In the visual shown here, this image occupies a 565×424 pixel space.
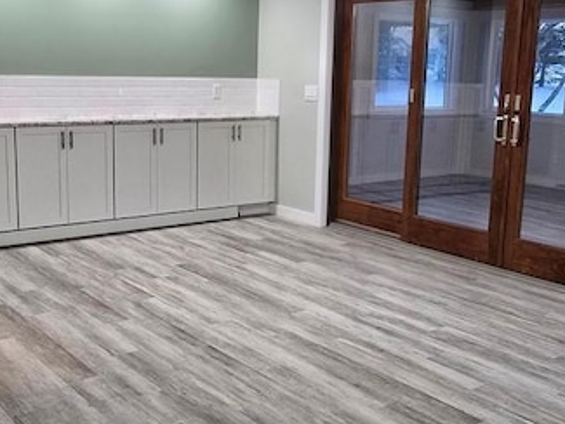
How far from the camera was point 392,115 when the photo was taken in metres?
5.99

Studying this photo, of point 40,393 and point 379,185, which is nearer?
point 40,393

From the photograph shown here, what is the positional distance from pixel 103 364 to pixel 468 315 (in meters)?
2.08

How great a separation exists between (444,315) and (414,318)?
7.7 inches

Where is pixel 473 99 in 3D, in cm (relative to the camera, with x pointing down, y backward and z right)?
(-83, -533, 141)

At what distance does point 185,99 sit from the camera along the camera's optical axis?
665 centimetres

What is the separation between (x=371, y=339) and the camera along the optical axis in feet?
12.5

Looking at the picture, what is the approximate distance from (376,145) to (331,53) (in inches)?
35.3

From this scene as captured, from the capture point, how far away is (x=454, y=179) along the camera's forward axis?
5.55 metres

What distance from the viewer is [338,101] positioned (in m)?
6.38

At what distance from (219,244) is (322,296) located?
1.50 m

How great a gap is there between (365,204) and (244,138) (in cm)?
126

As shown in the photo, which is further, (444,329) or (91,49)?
(91,49)

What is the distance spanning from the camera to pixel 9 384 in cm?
320

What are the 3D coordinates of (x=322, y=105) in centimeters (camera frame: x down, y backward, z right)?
(-94, -638, 35)

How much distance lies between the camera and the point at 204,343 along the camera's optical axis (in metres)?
3.72

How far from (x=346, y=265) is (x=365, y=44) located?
2.01m

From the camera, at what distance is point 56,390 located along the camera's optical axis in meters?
3.16

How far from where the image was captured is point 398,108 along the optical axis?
5.91 m

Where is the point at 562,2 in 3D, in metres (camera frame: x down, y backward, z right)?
(-1.37, -4.71, 1.83)

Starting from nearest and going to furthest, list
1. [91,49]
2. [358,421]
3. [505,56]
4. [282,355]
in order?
[358,421] < [282,355] < [505,56] < [91,49]

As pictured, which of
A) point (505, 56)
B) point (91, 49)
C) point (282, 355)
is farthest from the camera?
point (91, 49)

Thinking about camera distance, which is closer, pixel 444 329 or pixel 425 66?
pixel 444 329
